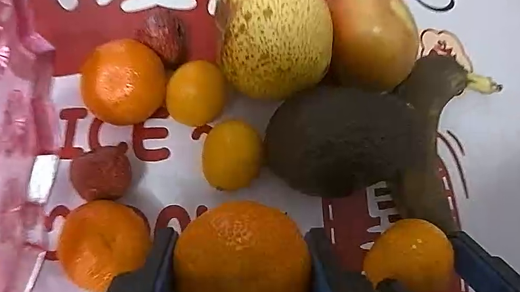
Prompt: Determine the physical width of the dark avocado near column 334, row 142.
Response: 2.2 inches.

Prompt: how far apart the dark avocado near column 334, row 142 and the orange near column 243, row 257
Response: 4.0 inches.

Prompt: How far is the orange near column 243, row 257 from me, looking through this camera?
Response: 3.9 inches.

